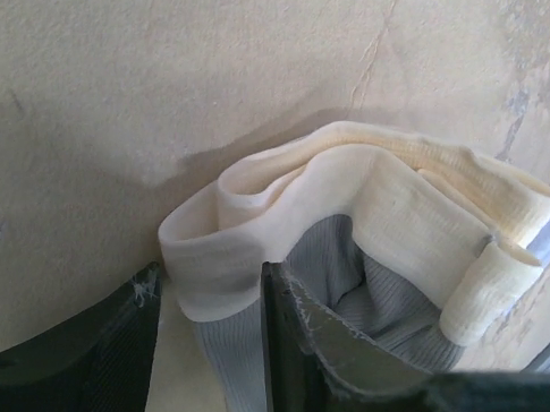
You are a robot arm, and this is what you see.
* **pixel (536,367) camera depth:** 0.531 m
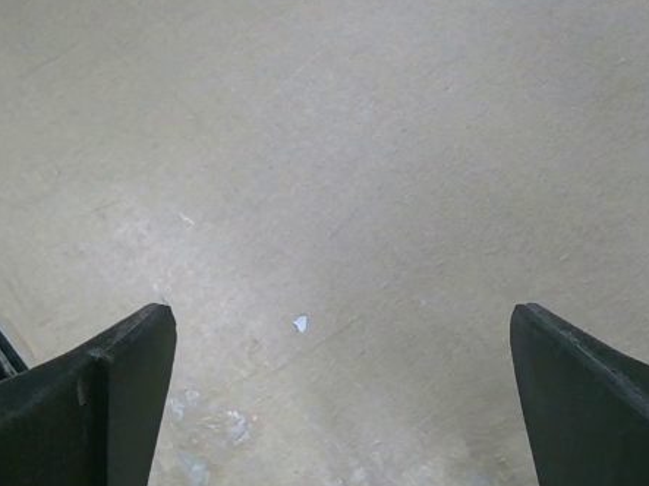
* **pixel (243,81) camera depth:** 0.253 m
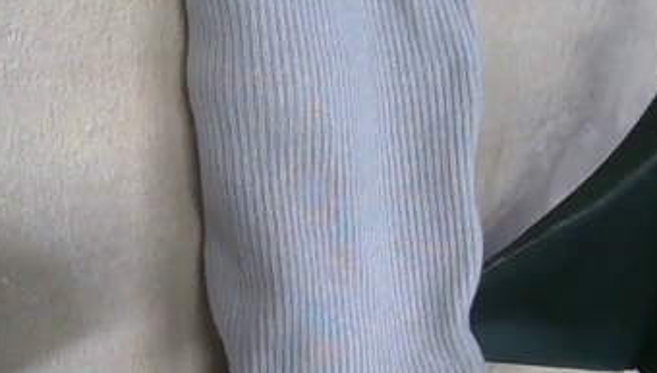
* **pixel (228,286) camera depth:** 0.173 m
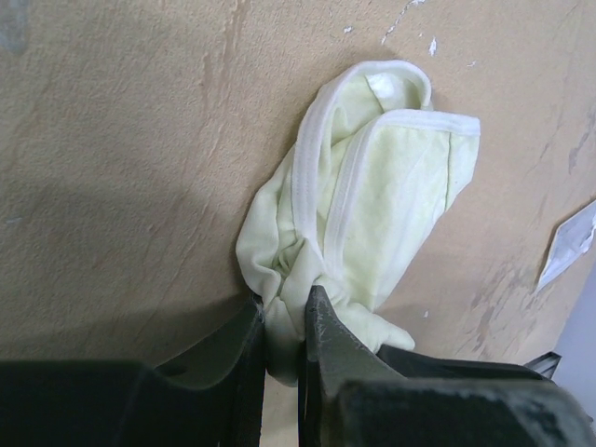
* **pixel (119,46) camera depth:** 0.095 m
